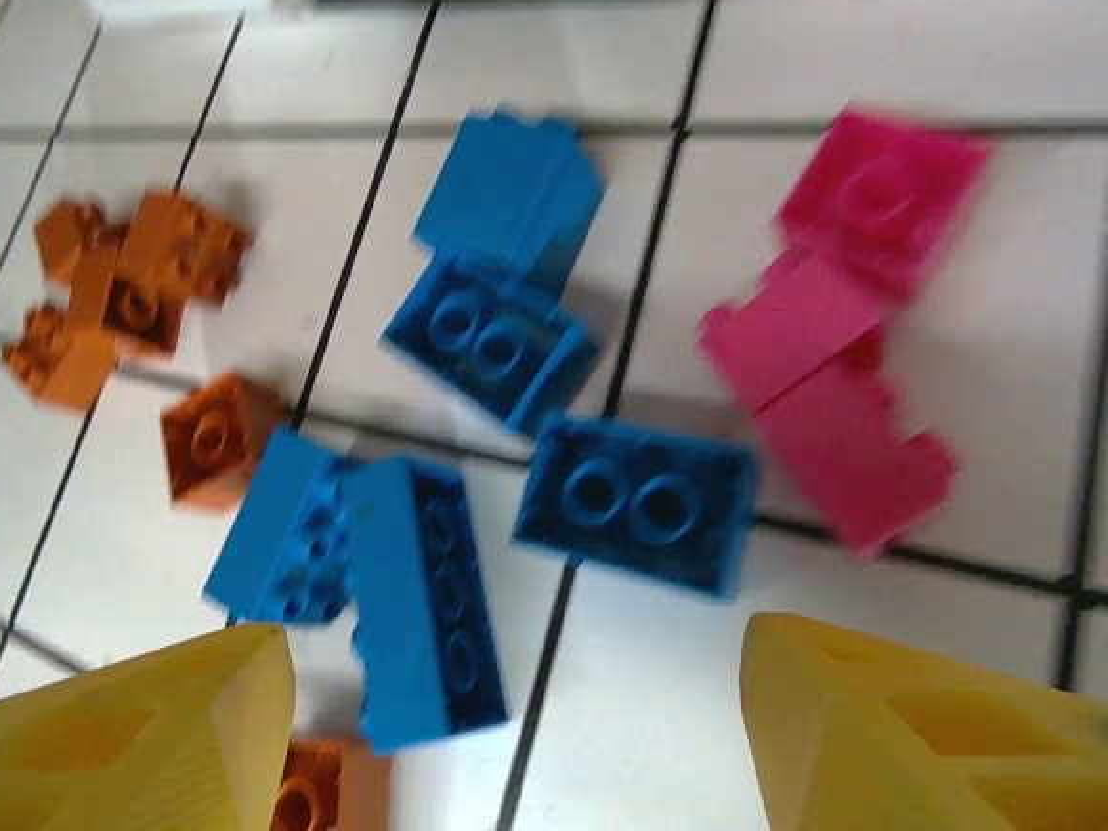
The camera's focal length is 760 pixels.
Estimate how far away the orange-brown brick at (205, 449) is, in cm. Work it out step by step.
Actual size ≈ 4.1 cm
Endpoints: (177, 502), (244, 378)
Apparent size = √((244 - 177)² + (502 - 378)²) = 141 px
Depth = focal length × actual size / apparent size = 760 × 4.1 / 141 = 22.1 cm
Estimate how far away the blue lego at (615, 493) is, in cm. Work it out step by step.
Actual size ≈ 4.9 cm
Endpoints: (531, 472), (750, 527)
Apparent size = √((750 - 531)² + (527 - 472)²) = 226 px
Depth = focal length × actual size / apparent size = 760 × 4.9 / 226 = 16.5 cm
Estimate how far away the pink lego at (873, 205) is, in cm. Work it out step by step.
Actual size ≈ 3.3 cm
Endpoints: (845, 260), (916, 124)
Apparent size = √((916 - 845)² + (260 - 124)²) = 153 px
Depth = focal length × actual size / apparent size = 760 × 3.3 / 153 = 16.4 cm
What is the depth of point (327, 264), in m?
0.252
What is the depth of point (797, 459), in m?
0.142
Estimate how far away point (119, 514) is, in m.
0.261
